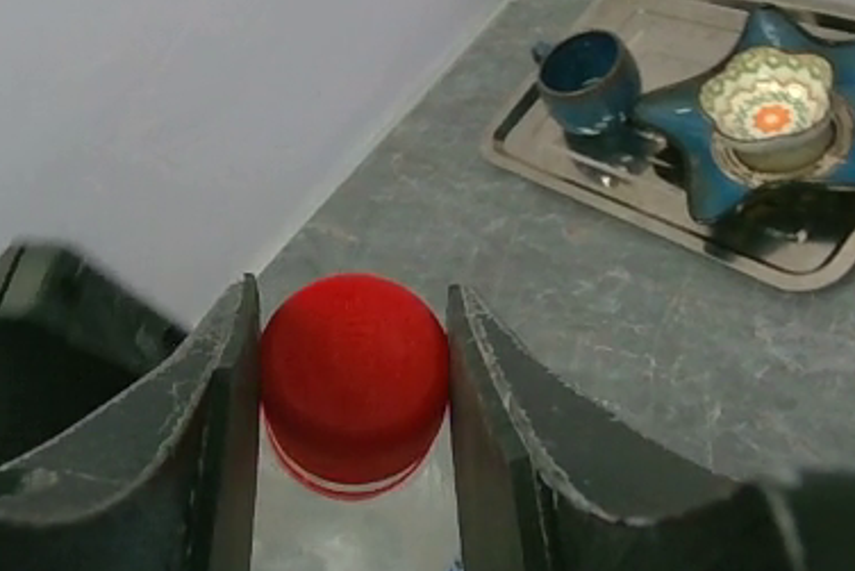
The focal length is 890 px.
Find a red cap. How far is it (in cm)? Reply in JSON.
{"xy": [353, 351], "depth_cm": 14.1}
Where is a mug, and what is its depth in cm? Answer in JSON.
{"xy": [590, 85], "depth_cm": 79.2}
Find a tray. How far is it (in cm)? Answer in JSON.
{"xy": [801, 237], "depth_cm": 64.2}
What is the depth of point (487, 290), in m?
0.745
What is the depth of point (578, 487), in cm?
7.1
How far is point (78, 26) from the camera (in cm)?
76.9
